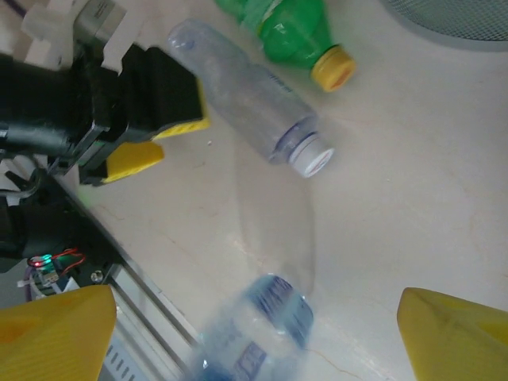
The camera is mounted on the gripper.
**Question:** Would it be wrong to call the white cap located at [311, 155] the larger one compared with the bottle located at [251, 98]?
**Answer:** yes

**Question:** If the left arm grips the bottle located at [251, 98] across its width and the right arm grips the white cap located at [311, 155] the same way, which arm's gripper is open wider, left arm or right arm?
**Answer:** left arm

